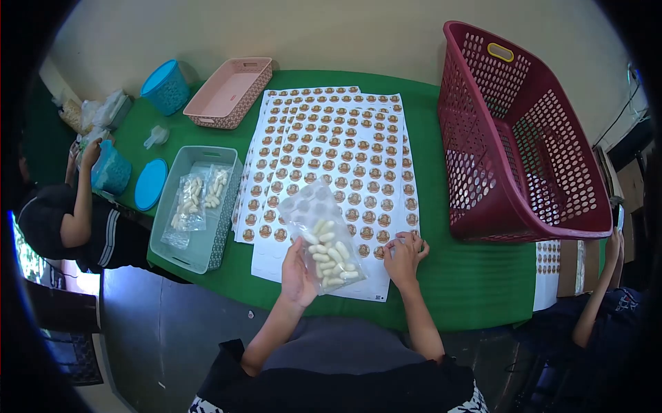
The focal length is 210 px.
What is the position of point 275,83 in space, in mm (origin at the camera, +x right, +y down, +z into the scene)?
(-219, -421, 658)

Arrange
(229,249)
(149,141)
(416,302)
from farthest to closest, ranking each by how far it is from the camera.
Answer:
(149,141) > (229,249) > (416,302)

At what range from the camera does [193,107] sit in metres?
0.573

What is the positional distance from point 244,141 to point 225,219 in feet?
0.804

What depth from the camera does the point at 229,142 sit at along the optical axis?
577mm

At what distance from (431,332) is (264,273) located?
0.386m

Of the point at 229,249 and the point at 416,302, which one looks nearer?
the point at 416,302

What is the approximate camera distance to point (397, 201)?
0.498 metres

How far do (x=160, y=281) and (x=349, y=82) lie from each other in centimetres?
173.0

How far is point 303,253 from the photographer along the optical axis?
1.085 ft

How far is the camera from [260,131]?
0.581 metres

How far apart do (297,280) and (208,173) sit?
430 millimetres

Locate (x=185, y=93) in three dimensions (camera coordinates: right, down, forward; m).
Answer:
(-0.662, -0.469, 0.666)

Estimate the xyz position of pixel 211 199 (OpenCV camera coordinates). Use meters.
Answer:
(-0.335, -0.001, 0.497)

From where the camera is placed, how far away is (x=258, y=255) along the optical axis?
46.6 centimetres

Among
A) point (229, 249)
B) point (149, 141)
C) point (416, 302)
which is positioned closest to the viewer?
point (416, 302)

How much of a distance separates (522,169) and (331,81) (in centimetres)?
71.9

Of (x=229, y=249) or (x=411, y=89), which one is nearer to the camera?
(x=229, y=249)

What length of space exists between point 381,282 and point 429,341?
17.3 cm

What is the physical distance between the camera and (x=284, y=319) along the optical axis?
11.29 inches

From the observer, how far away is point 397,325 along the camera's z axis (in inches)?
15.01

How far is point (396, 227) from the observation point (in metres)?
0.479
